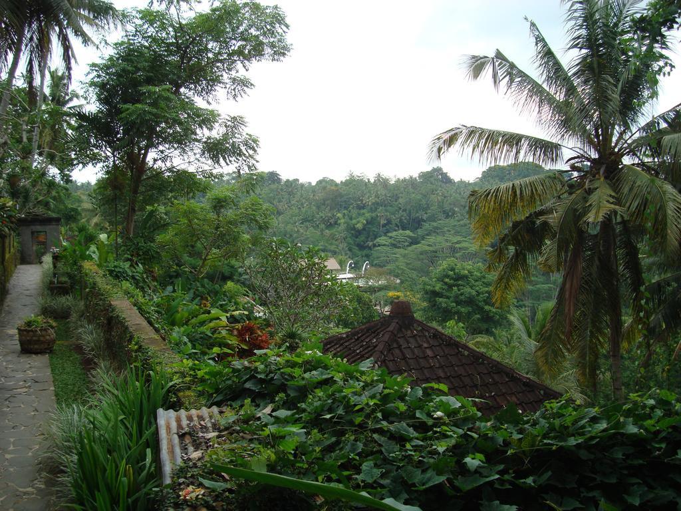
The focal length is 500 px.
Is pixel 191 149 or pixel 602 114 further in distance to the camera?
pixel 191 149

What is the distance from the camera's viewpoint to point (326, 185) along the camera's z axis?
178ft

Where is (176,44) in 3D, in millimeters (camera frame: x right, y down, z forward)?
(-4349, -5602, 13367)

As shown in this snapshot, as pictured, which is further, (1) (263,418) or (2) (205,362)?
(2) (205,362)

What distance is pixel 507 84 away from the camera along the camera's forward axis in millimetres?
10273

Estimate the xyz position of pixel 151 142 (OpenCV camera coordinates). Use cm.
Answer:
(-460, -277, 1230)

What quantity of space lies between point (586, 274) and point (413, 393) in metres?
8.30

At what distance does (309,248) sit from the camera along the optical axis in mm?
8492

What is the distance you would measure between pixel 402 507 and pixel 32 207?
19081 mm

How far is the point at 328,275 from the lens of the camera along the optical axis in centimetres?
860

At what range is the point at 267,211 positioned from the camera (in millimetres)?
13031

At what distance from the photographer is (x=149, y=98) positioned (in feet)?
37.8

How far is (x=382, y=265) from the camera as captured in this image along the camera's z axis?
1615 inches

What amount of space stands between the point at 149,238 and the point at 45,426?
8.10 m

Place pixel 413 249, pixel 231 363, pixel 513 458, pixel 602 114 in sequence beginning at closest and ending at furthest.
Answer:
pixel 513 458 → pixel 231 363 → pixel 602 114 → pixel 413 249

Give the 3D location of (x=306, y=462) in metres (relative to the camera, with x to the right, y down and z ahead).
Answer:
(-0.12, 0.73, 1.78)

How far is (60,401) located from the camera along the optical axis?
5.43 m

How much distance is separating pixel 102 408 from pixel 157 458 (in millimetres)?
1035

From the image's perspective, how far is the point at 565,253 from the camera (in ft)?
30.7

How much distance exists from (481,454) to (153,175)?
13522mm

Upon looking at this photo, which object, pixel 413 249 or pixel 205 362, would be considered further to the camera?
pixel 413 249

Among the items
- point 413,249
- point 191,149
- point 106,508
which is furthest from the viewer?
point 413,249

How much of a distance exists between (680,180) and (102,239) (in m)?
11.6
